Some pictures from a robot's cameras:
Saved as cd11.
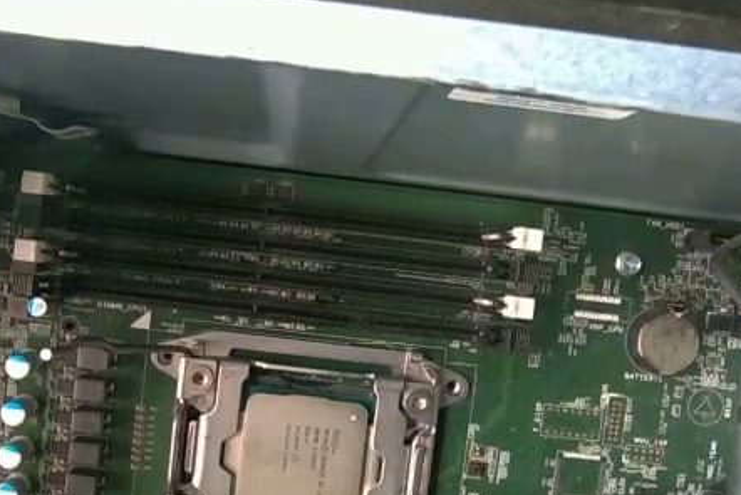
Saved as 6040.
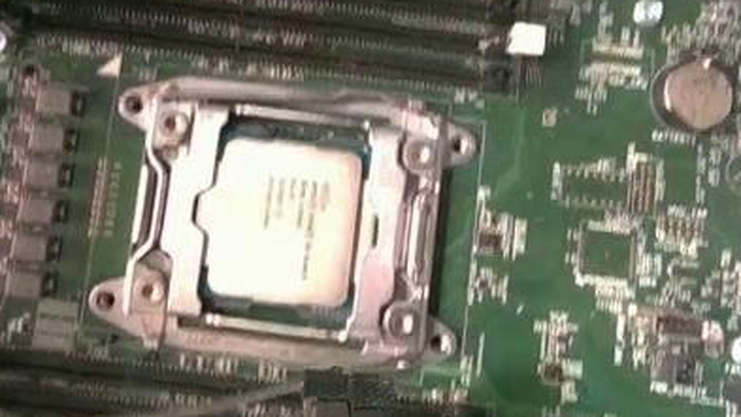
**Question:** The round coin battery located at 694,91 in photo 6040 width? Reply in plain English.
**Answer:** It's about 0.023 meters across.

